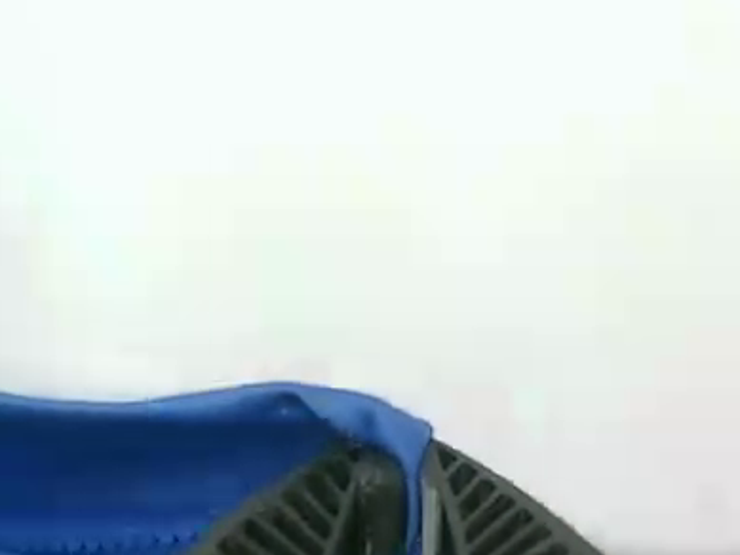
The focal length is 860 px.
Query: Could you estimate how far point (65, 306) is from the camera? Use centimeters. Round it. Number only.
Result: 50
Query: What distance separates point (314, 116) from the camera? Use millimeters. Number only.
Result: 466
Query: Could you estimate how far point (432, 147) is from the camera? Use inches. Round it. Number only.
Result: 19
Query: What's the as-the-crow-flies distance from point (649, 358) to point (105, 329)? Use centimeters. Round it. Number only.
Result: 34
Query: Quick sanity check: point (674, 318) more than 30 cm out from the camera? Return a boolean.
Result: True
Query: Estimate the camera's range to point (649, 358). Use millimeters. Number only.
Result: 555
